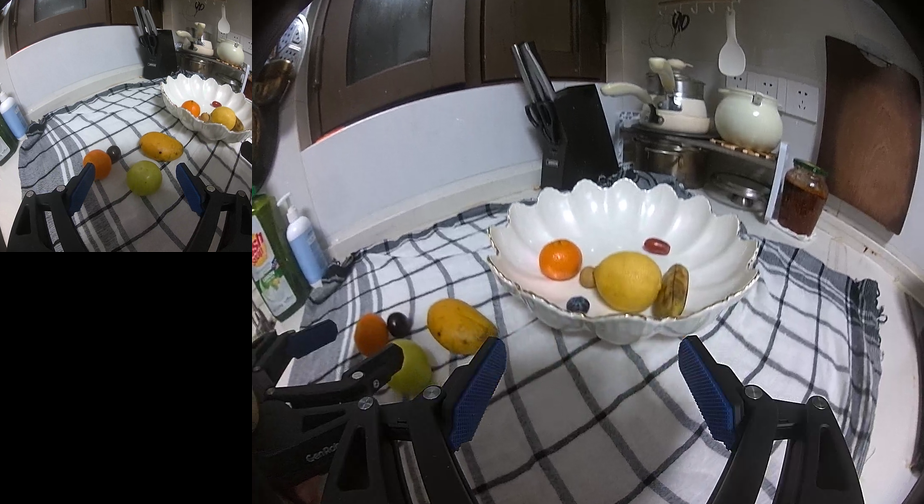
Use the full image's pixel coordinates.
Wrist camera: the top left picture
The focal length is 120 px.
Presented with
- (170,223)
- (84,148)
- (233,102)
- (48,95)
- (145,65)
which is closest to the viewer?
(170,223)

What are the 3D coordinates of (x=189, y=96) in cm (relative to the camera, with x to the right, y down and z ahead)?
(19.6, -9.5, 33.4)

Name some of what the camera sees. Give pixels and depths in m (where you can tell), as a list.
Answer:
- white-blue pump bottle [13, 118]
- small dark round plum [114, 154]: 0.191 m
- black knife block [159, 54]: 0.403 m
- yellow-orange oval mango [161, 146]: 0.178 m
- grey-and-white checked cloth [117, 116]: 0.299 m
- round green apple [144, 178]: 0.134 m

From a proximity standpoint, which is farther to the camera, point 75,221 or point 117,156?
point 117,156

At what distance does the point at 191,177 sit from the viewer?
7.6cm

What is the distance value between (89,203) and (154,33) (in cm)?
51.5

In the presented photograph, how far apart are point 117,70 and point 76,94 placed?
194 mm

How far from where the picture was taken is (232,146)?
0.19 meters

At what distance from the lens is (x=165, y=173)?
6.85 inches

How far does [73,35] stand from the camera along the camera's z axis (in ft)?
0.94

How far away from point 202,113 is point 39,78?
18.73 inches

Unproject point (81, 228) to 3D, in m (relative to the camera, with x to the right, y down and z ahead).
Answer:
(-0.066, 0.140, 0.115)

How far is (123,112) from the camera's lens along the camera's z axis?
312mm

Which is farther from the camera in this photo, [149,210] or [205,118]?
[205,118]

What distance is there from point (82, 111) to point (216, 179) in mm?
359

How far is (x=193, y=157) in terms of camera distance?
0.615 feet

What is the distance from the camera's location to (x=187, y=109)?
242 mm

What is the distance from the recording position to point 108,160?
0.17 meters
